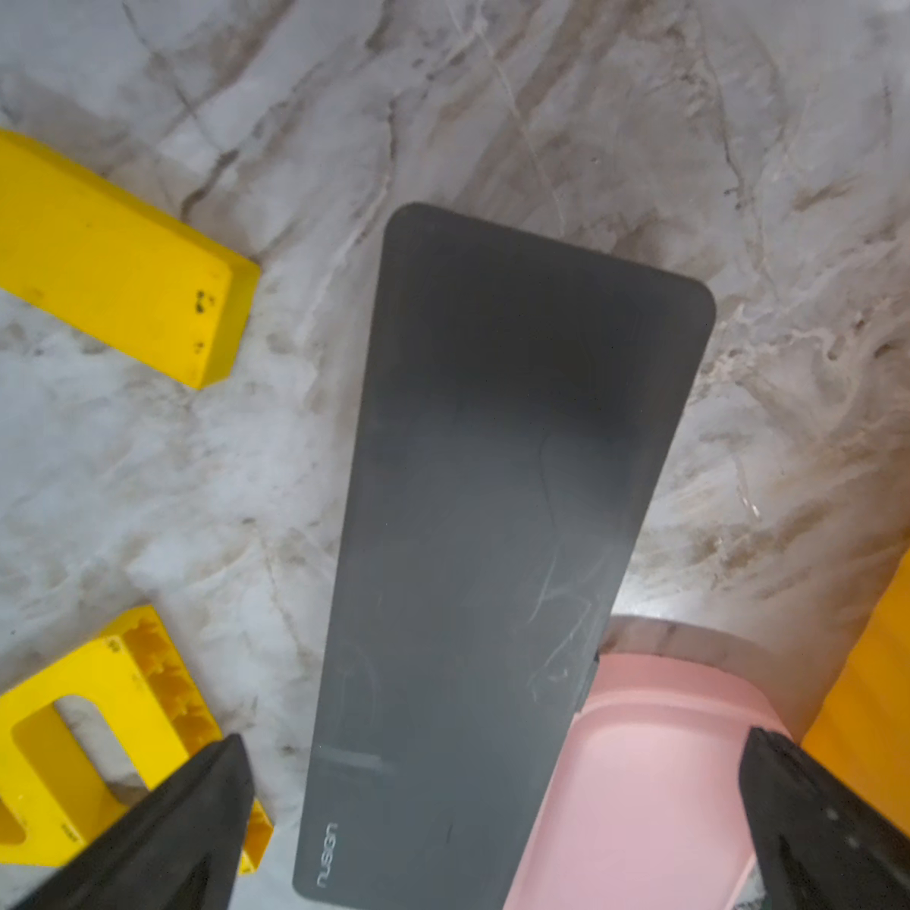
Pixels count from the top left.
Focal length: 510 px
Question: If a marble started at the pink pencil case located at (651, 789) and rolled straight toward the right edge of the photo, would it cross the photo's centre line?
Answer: no

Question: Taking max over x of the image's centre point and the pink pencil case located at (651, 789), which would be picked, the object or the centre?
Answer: the object

